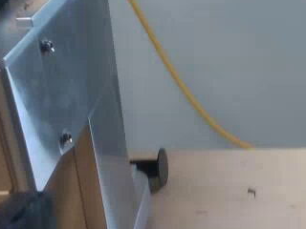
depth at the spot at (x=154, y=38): 1.234 meters
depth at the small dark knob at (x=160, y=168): 0.767 meters
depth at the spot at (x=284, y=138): 1.280 meters
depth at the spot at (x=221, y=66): 1.233 meters
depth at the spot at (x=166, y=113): 1.302 meters
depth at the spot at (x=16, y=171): 0.385 meters
